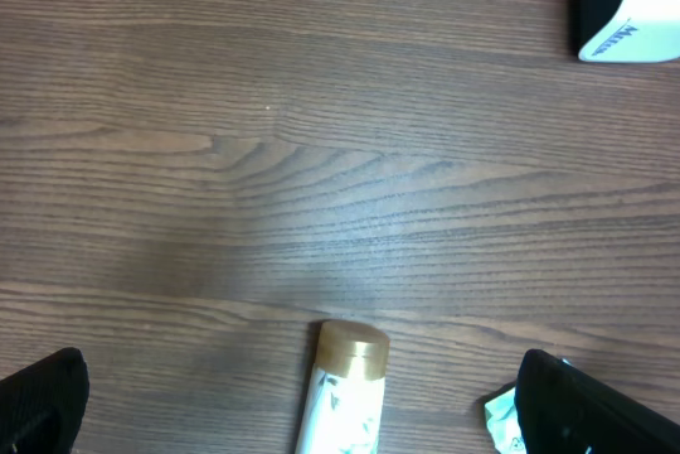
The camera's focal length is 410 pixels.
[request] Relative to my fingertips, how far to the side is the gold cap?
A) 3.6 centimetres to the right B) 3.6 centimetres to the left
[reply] A) 3.6 centimetres to the right
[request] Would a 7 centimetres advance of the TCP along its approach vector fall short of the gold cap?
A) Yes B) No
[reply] A) Yes
